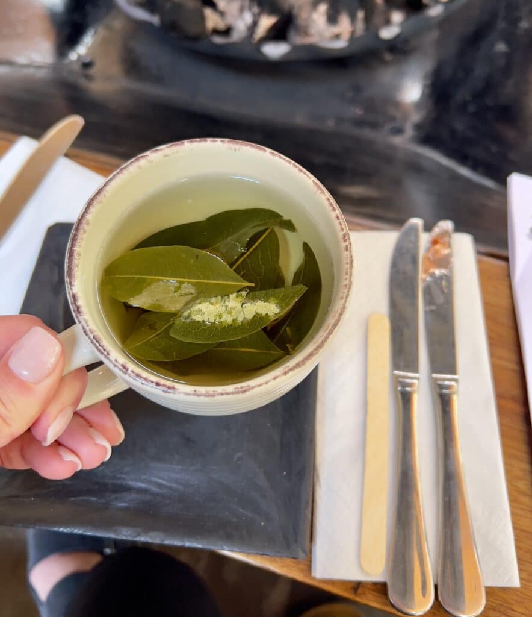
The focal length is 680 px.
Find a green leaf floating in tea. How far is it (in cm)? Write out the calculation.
Position in the image: (220, 231)
Endpoints: (137, 245), (290, 222)
Size in pixels = √((290 − 137)² + (245 − 222)²) = 155 px
True size ≈ 6.2 cm
Distance = focal length × true size ÷ size in pixels = 680 × 6.2 ÷ 155 = 27.2 cm
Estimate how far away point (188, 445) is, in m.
0.28
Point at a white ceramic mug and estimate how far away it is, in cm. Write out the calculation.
Position in the image: (104, 250)
Endpoints: (65, 346), (328, 196)
Size in pixels = √((328 − 65)² + (346 − 196)²) = 303 px
True size ≈ 10.8 cm
Distance = focal length × true size ÷ size in pixels = 680 × 10.8 ÷ 303 = 24.2 cm
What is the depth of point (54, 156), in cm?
32.7
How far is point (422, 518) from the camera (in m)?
0.27
